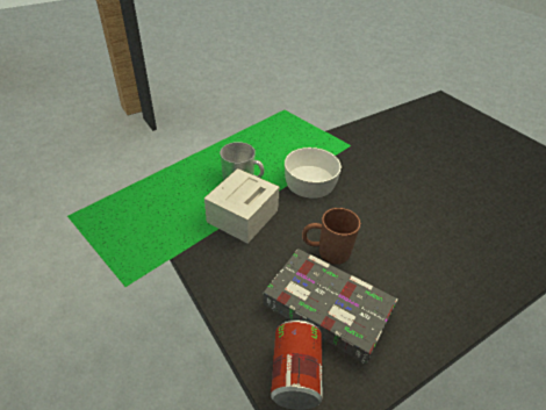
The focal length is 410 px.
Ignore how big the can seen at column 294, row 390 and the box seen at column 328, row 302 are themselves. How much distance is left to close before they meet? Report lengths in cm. 1.4cm
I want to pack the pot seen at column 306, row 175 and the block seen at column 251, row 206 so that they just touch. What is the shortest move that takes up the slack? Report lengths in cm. 6.5cm
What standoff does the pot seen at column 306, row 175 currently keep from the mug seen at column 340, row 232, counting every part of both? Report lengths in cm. 12.2cm
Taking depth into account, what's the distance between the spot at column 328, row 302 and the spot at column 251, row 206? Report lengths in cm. 24.8cm
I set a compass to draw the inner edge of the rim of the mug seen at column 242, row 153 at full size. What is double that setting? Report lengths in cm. 7.8cm
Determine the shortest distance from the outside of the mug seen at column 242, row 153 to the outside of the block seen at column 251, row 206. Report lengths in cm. 1.1cm
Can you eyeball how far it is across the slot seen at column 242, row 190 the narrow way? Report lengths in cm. 2.6cm
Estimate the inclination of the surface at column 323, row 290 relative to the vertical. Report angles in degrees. 90 deg
